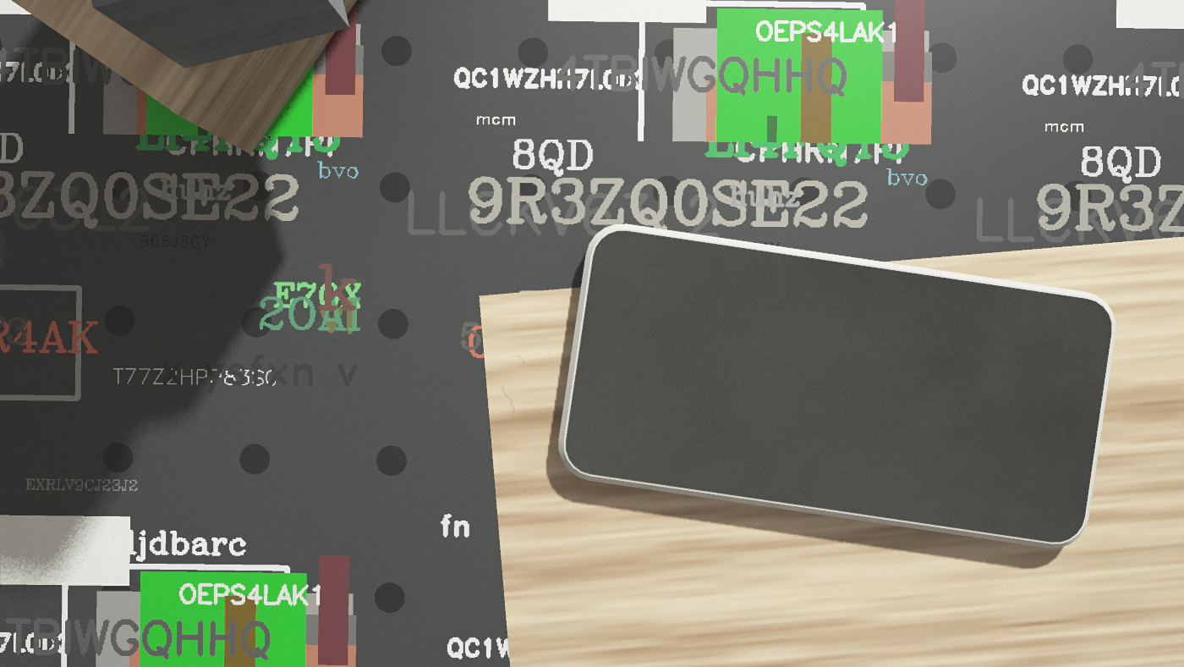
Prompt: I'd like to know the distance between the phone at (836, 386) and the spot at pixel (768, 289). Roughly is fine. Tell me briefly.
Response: Best guess: 3cm.

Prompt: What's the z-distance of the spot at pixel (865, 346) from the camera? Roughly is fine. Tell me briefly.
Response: It's about 26cm away.

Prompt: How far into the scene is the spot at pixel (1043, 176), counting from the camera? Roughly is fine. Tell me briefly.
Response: Roughly 27cm.

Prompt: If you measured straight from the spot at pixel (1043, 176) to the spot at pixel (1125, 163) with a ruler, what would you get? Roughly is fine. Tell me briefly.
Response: Somewhere around 2cm.

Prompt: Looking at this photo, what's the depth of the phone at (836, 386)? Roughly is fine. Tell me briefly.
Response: I'd estimate 26cm.

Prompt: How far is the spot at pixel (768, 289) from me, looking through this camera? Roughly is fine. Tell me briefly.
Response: Looks like 26cm.

